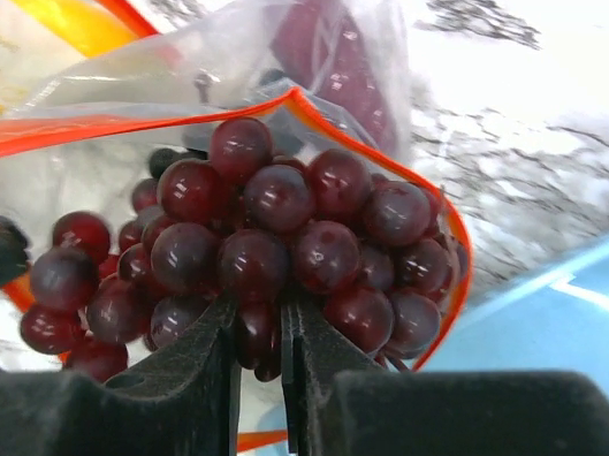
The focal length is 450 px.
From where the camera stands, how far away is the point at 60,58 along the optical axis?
0.238 m

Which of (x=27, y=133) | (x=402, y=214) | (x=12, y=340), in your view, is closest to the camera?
(x=27, y=133)

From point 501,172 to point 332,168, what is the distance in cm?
17.1

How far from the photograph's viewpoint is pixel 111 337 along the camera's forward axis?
0.405 feet

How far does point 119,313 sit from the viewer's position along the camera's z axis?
0.403ft

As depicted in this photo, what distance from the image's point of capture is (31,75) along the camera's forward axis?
0.781ft

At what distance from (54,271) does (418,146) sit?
21.6 centimetres

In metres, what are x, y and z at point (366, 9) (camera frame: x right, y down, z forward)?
(0.038, -0.135, 0.284)

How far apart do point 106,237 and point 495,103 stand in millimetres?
230

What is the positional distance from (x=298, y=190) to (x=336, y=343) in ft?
0.162

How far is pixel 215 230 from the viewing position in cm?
13.5

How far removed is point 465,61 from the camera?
0.274m

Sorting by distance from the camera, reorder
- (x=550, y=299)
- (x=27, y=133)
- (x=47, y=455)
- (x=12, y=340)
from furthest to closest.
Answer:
(x=12, y=340) → (x=550, y=299) → (x=27, y=133) → (x=47, y=455)

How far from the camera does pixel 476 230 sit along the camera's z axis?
0.881ft

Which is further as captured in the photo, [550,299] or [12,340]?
[12,340]

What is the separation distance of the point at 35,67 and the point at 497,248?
276 mm

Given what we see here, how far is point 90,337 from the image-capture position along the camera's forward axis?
0.423ft

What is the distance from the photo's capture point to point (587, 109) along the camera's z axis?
0.853 ft

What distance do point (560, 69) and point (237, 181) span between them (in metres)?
0.223

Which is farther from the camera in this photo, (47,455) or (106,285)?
(106,285)

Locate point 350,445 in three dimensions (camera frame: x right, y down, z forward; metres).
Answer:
(0.003, 0.016, 0.034)

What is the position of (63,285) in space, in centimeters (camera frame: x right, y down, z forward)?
(-6.7, 1.6, 12.2)

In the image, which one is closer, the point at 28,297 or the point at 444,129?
the point at 28,297
